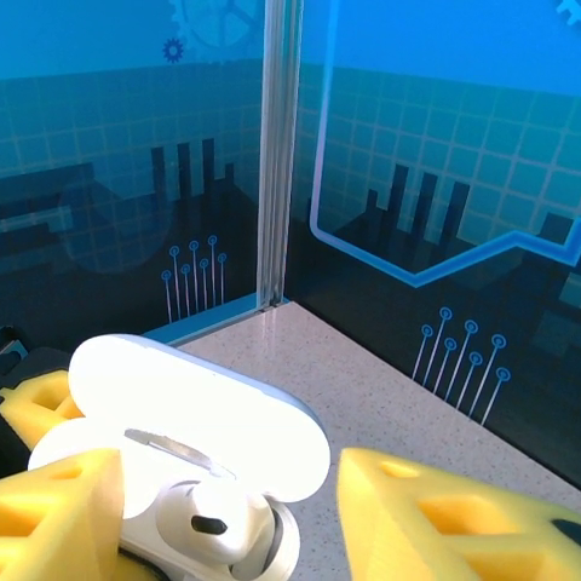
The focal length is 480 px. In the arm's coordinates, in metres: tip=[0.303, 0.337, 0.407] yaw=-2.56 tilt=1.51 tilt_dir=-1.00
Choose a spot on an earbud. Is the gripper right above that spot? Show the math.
Earbud: pixel (203, 523)
Spot straight below the gripper: (229, 495)
Offset right in the image: about -0.006 m
Offset up in the image: about -0.002 m
Image right, in the arm's axes = (cos(yaw), sin(yaw)) = (cos(-2.56), sin(-2.56)) = (-0.836, -0.549)
Image up, in the arm's axes = (-sin(yaw), cos(yaw)) = (0.549, -0.836)
Move = offset right * image right + offset up * image up = -0.006 * (-0.836, -0.549) + (-0.002) * (0.549, -0.836) = (0.004, 0.005) m
Goal = tip + move = (0.303, 0.337) + (0.004, 0.005) = (0.307, 0.342) m
Distance to move = sqrt(0.004^2 + 0.005^2) = 0.006 m
Lined up (within 0.02 m)? 0.006 < 0.02, so yes
